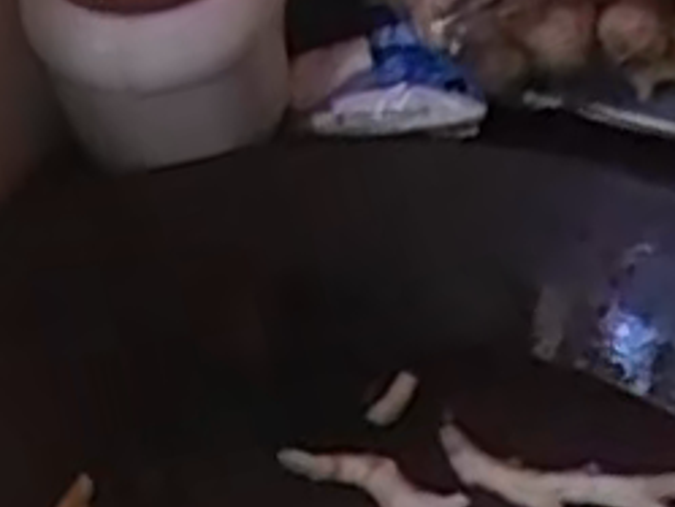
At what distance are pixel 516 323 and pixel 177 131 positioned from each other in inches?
8.17

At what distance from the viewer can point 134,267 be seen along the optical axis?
79.8 cm

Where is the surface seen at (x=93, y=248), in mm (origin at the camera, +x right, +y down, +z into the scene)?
(-127, -3, 795)

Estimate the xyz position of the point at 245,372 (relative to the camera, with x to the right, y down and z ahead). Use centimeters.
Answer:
(-4.8, 6.3, 80.0)

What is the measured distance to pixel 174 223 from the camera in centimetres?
80.7

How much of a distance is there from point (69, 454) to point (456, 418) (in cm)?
20.0

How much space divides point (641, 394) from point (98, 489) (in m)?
0.28

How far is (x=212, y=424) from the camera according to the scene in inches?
31.31

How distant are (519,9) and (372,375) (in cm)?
20.8

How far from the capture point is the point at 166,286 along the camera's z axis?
0.80m

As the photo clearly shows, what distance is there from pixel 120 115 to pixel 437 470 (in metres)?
0.25

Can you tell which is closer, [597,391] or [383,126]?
[597,391]

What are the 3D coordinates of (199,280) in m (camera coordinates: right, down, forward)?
(-0.073, 0.014, 0.806)

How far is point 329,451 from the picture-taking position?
777mm

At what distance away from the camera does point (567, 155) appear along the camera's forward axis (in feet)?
2.70

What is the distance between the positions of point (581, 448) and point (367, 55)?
0.26 metres

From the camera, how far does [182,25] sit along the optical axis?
759 mm

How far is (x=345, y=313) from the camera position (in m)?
0.81

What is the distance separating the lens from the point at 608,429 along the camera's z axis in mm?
767
